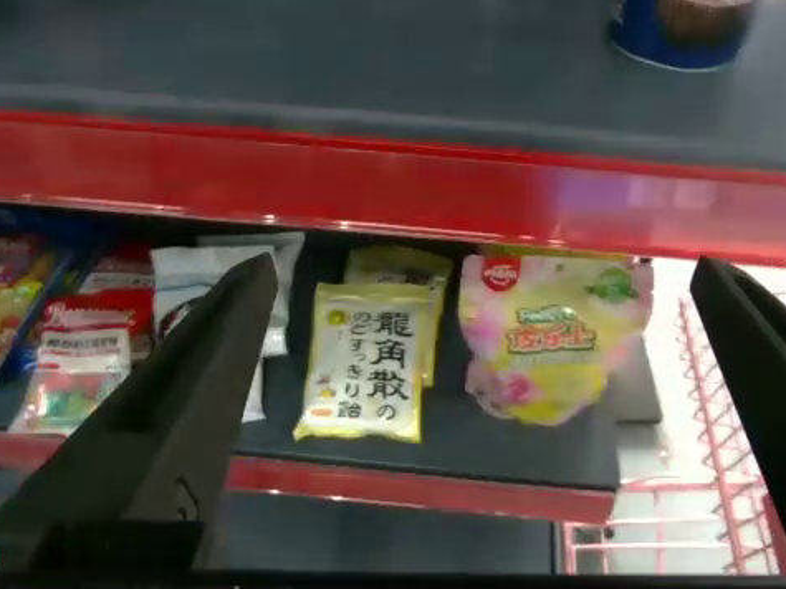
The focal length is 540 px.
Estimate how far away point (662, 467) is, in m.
1.059
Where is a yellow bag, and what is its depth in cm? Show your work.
Pixel: (363, 397)
Edges: (310, 358), (420, 368)
Size in pixels = sqrt((420 - 310)^2 + (368 - 358)^2) = 110 px
Physical size ≈ 12.5 cm
Distance from the camera = focal length * physical size / size in pixels = 540 * 12.5 / 110 = 61.4 cm
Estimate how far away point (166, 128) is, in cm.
25.2
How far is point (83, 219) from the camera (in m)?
0.721
